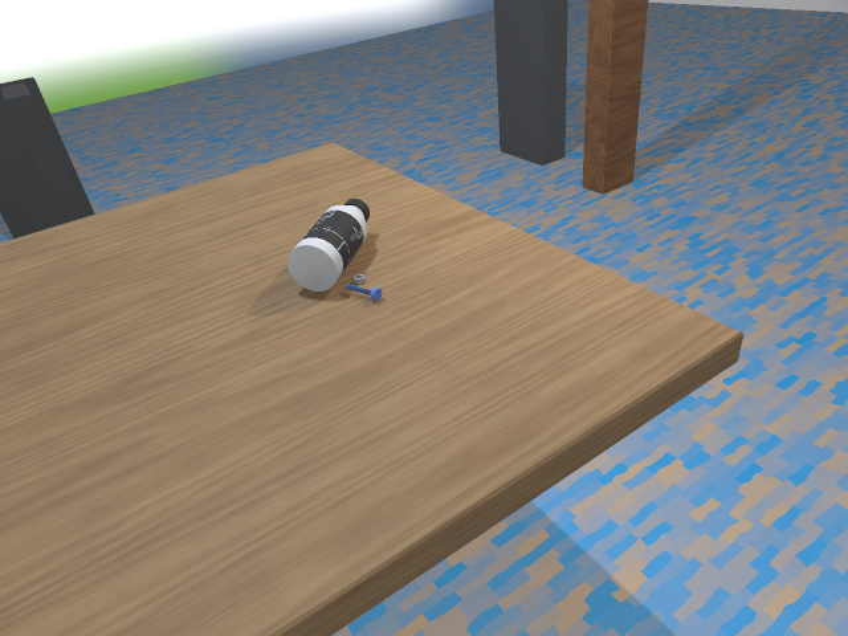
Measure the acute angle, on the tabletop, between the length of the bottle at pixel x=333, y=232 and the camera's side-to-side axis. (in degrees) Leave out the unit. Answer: 76
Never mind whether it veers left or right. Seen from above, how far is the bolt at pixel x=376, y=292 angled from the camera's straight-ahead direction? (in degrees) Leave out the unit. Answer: 52
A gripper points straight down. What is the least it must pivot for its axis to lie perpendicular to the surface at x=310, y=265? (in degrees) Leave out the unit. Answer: 90
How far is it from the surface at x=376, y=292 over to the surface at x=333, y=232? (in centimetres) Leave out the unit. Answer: 7.7
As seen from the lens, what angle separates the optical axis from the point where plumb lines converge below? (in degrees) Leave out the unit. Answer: 56
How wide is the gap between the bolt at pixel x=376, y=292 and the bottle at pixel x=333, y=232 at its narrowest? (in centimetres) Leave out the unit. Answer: 0.9
